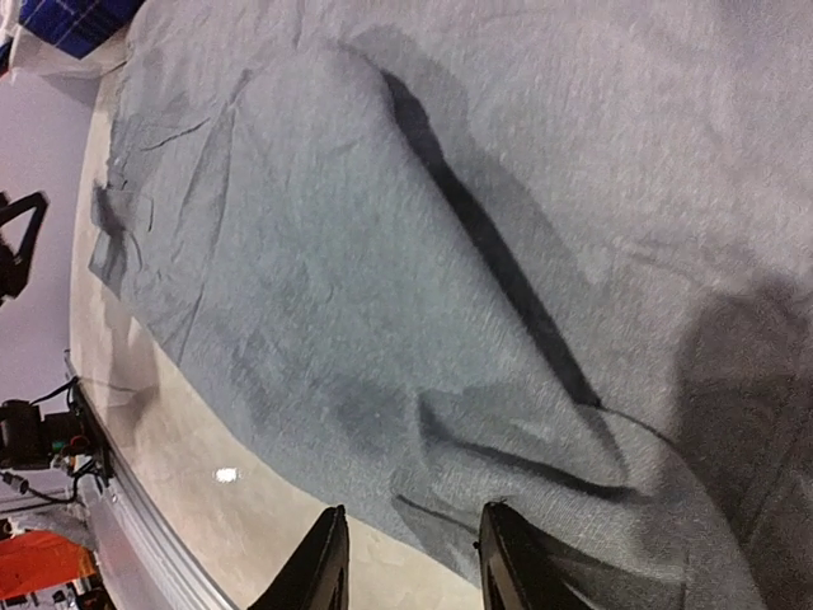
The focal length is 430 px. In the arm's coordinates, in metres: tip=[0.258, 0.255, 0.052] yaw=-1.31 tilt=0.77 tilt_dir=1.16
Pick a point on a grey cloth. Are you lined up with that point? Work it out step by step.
Grey cloth: pixel (318, 158)
Going straight down, the gripper lands at: (465, 492)
Gap right in the picture ≈ -0.041 m
Gap up in the picture ≈ 0.099 m
Picture right, in the arm's axes = (cos(yaw), sin(yaw)) = (cos(-1.31), sin(-1.31)) = (0.258, -0.966)
Picture up, in the arm's axes = (-sin(yaw), cos(yaw)) = (0.966, 0.258)
Move = gap right * picture right + gap up * picture up = -0.041 * (0.258, -0.966) + 0.099 * (0.966, 0.258) = (0.085, 0.065) m
Target = tip + move = (0.258, 0.255) + (0.085, 0.065) = (0.343, 0.320) m
Length of the move = sqrt(0.085^2 + 0.065^2) = 0.107 m
Lined up (within 0.02 m)? 0.107 >= 0.02, so no
